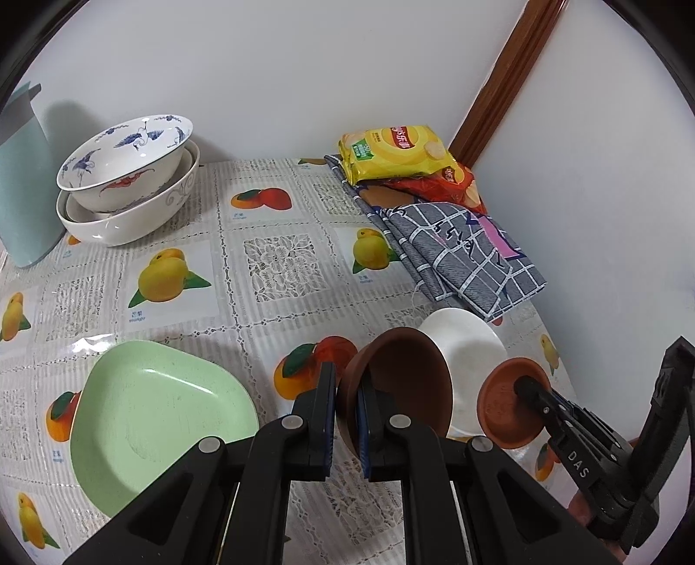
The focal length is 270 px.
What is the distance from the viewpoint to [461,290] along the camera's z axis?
11.03 inches

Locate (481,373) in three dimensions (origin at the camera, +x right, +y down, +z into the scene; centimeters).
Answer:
(14.6, 7.4, 24.8)

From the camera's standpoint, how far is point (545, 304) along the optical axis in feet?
1.566

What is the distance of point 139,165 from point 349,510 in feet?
1.524

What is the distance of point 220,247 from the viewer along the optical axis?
0.266 m

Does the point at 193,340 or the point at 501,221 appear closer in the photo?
the point at 193,340

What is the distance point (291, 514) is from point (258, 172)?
431 mm

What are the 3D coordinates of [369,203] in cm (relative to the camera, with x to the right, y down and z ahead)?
(3.9, -14.8, 37.7)

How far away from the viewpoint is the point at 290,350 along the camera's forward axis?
0.765 ft

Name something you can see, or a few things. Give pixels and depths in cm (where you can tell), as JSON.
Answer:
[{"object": "worktop", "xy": [278, 265], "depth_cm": 28.0}, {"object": "brown bowl", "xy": [404, 383], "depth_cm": 13.5}, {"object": "jug", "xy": [22, 187]}]

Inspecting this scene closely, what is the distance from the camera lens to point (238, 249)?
0.892ft

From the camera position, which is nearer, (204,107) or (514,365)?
(514,365)

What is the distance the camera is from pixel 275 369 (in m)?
0.219

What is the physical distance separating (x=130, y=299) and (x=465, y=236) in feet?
1.417

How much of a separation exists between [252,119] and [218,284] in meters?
0.286

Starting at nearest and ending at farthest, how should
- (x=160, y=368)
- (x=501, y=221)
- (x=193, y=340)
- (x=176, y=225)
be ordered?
(x=160, y=368) → (x=193, y=340) → (x=176, y=225) → (x=501, y=221)

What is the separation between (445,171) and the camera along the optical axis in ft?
1.389

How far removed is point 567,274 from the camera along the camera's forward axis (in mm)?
414
